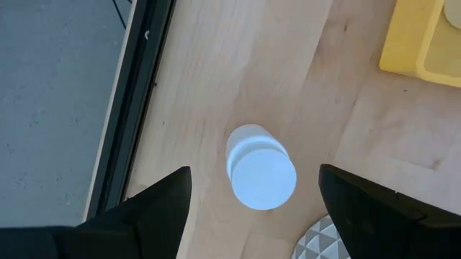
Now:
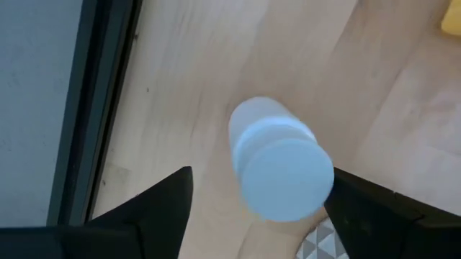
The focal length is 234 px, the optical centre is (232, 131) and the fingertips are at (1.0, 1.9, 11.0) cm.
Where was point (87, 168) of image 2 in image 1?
[117, 185]
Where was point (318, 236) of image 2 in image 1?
[307, 239]
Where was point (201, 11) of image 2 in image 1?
[203, 62]
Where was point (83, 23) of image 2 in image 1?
[120, 78]
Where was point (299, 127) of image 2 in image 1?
[277, 145]
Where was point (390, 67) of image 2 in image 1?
[347, 97]
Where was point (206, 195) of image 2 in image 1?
[210, 205]
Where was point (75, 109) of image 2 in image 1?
[111, 139]
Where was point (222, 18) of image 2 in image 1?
[219, 65]
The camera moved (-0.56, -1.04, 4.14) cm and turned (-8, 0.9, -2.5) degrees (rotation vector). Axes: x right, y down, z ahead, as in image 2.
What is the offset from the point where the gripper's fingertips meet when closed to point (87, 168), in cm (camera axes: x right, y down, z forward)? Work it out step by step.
Same point in image 1: (117, 185)
Lens distortion: small
Corrected for the turn = (117, 185) rotated by (8, -0.9, 2.5) degrees = (113, 147)
Disparity in x = 113 − 87 = 26 px
Pixels from centre = 113 − 232 = -119 px
Depth = (focal length × move right − pixels from centre × move ahead) / disparity = (234 × (-0.56) − (-119) × 4.14) / 26 = (-131.04 − (-492.66)) / 26 = 361.62 / 26 = 13.9 cm
Right of the camera = (x − centre x) × depth / focal length = (87 − 232) × 13.9 / 234 = -8.6 cm
Down from the camera = (y − centre y) × depth / focal length = (168 − 131) × 13.9 / 234 = 2.2 cm
Offset = (right, down, depth) − fingertips = (-8.6, 2.2, 13.9) − (1.0, 1.9, 11.0) = (-9.6, 0.3, 2.9) cm
Would closing now pinch that exact spot? no
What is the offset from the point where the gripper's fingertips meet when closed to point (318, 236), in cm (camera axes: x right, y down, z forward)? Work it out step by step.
Same point in image 1: (307, 239)
Lens distortion: small
Corrected for the turn = (307, 239) rotated by (8, -0.9, 2.5) degrees = (295, 204)
Disparity in y = 204 − 236 = -32 px
Pixels from centre = 204 − 131 = 73 px
Depth = (focal length × move down − pixels from centre × move ahead) / disparity = (234 × (-1.04) − 73 × 4.14) / (-32) = (-243.36 − 302.22) / (-32) = -545.58 / (-32) = 17.0 cm
Right of the camera = (x − centre x) × depth / focal length = (318 − 232) × 17.0 / 234 = 6.2 cm
Down from the camera = (y − centre y) × depth / focal length = (236 − 131) × 17.0 / 234 = 7.6 cm
Offset = (right, down, depth) − fingertips = (6.2, 7.6, 17.0) − (1.0, 1.9, 11.0) = (5.2, 5.7, 6.0) cm
Would closing now pinch that exact spot? no
